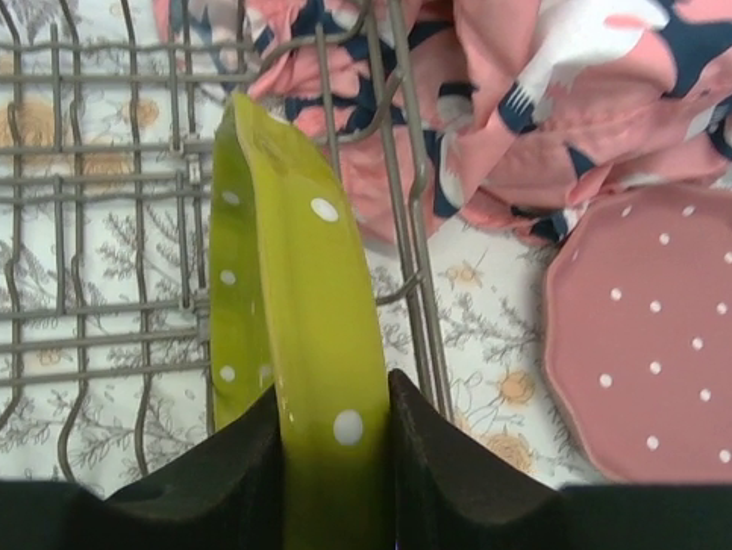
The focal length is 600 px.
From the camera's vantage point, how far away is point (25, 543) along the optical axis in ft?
0.10

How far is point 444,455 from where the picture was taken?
3.53 inches

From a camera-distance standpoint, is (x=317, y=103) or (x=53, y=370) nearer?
(x=53, y=370)

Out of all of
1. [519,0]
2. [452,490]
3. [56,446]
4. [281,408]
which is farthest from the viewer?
[56,446]

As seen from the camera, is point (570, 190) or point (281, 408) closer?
point (281, 408)

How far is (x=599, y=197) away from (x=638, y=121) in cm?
7.8

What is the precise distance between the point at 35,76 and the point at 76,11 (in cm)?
4.9

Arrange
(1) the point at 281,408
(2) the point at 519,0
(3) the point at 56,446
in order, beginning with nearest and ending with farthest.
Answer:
(1) the point at 281,408 → (2) the point at 519,0 → (3) the point at 56,446

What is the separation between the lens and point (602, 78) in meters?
0.24

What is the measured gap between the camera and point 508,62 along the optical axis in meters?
0.25

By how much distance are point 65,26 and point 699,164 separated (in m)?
0.35

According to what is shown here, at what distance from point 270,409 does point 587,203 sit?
266 mm

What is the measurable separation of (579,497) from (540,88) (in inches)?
9.11

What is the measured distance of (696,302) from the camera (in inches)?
13.66

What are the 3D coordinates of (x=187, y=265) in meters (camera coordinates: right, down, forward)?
(-0.089, -0.004, 0.295)

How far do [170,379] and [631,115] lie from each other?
0.787ft

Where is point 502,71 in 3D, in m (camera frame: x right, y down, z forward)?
(0.057, -0.084, 0.254)

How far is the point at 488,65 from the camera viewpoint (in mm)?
255

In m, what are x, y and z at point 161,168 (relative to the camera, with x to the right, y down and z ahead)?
(-0.107, -0.055, 0.311)

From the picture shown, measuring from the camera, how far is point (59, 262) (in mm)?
280

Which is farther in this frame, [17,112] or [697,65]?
[17,112]

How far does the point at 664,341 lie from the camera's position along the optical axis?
1.100 feet

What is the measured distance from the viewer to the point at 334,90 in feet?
1.00
